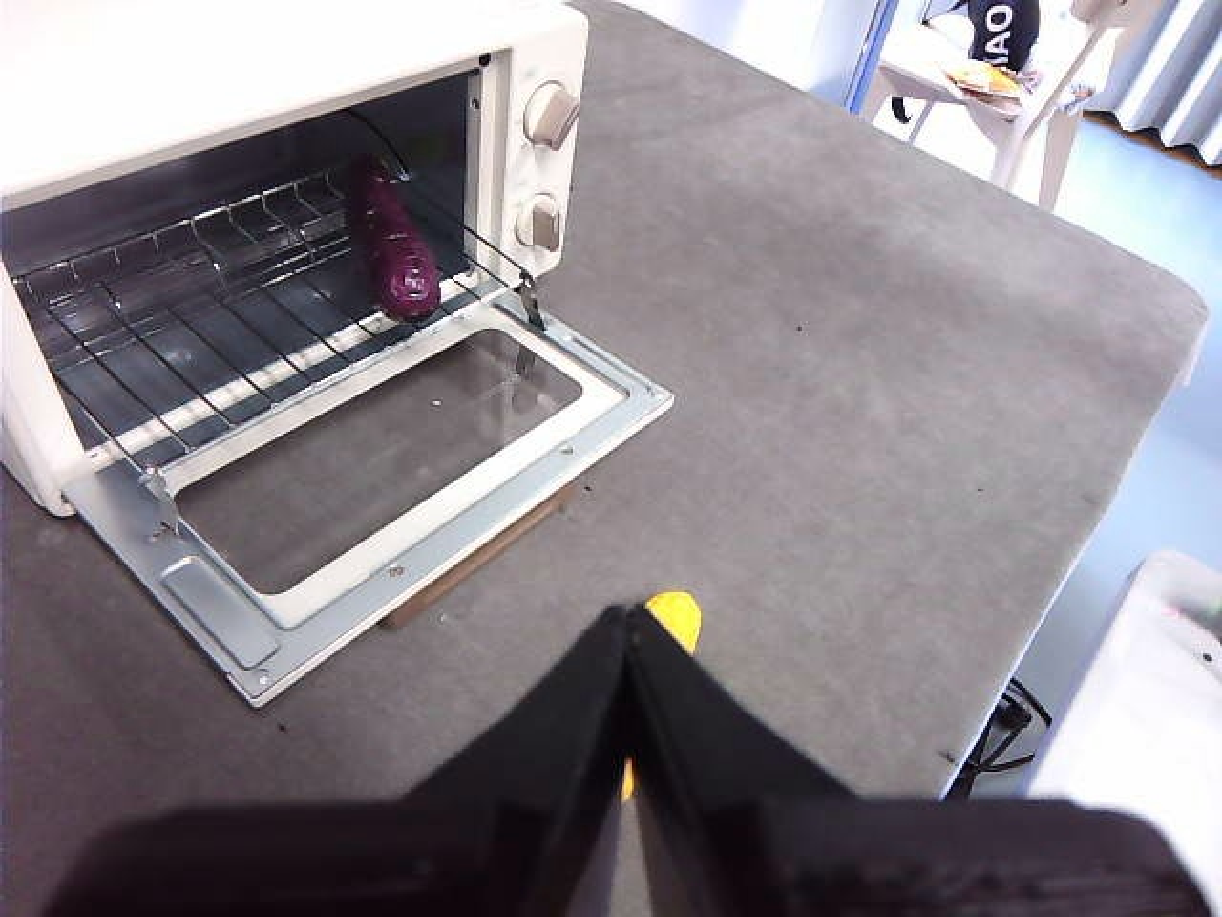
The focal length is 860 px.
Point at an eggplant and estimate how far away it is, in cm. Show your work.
Location: (394, 243)
Opposite edges: (357, 253), (417, 229)
Apparent size = √((417 − 357)² + (253 − 229)²) = 65 px
Actual size ≈ 4.0 cm
Distance = focal length × actual size / apparent size = 860 × 4.0 / 65 = 52.9 cm
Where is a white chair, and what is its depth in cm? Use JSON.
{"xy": [1033, 144], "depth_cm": 187.1}
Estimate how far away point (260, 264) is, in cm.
58.3
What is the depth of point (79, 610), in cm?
43.4
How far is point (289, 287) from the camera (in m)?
0.579
